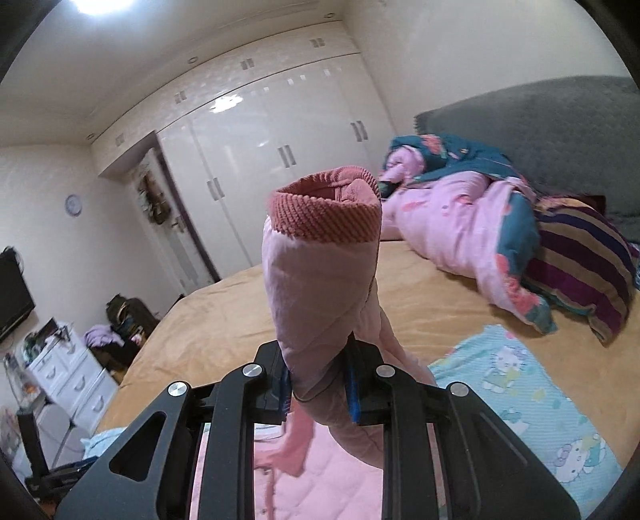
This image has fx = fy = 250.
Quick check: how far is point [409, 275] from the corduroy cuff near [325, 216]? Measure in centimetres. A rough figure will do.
88
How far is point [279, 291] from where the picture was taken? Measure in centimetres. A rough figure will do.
7
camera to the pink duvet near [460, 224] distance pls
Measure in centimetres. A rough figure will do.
59
